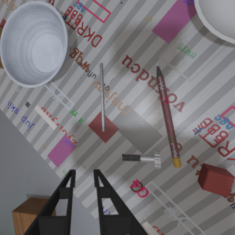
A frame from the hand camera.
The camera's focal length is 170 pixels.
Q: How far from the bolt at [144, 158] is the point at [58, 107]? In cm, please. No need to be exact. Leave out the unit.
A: 12
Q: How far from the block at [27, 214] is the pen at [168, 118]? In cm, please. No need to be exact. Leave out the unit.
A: 20
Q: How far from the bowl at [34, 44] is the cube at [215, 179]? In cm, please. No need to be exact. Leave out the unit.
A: 25
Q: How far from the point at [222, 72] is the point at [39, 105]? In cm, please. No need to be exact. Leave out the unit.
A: 21
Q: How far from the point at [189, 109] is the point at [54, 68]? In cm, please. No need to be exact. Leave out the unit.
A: 16
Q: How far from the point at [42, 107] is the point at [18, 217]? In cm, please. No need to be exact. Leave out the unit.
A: 15
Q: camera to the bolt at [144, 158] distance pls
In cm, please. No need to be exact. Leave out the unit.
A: 18
